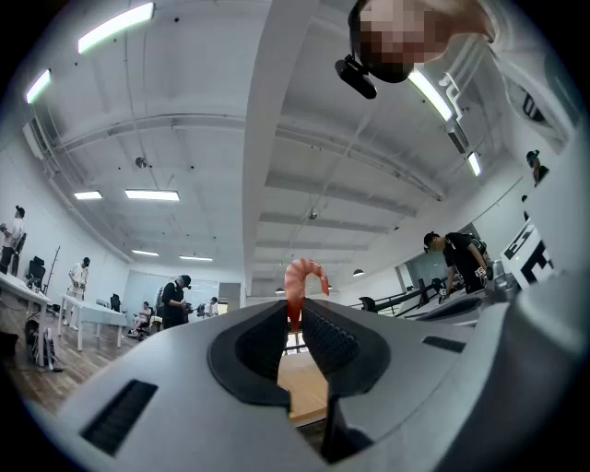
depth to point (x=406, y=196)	388 centimetres.
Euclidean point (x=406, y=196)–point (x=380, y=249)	336 centimetres.
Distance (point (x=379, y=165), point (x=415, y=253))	478 centimetres.
